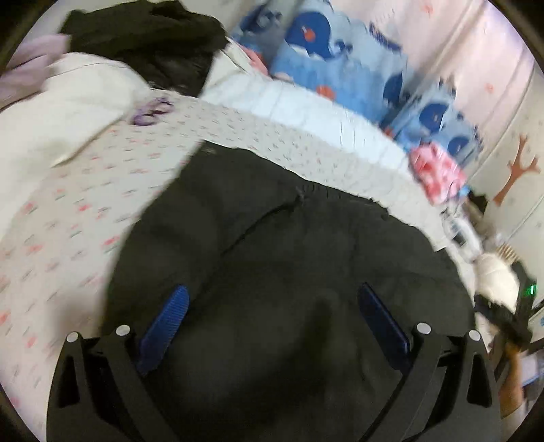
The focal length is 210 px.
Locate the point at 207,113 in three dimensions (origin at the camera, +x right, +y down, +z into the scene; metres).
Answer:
(-0.150, -0.269, 0.420)

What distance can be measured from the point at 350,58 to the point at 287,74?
0.310 m

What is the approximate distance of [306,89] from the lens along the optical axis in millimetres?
771

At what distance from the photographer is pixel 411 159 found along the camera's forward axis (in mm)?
746

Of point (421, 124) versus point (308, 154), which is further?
point (421, 124)

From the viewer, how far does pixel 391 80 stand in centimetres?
71.5

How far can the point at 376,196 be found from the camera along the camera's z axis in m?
0.474

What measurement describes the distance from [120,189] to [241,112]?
393 millimetres

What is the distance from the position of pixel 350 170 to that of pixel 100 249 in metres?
0.537

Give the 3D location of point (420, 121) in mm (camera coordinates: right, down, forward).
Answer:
(734, -534, 750)

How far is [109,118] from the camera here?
0.224 meters

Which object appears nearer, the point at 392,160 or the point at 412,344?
the point at 412,344

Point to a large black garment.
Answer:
(272, 238)

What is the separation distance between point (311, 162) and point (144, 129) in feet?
1.144

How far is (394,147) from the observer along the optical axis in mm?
758

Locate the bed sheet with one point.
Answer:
(68, 211)

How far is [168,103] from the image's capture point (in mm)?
375

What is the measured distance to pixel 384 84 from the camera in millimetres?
740

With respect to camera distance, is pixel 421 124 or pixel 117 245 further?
pixel 421 124
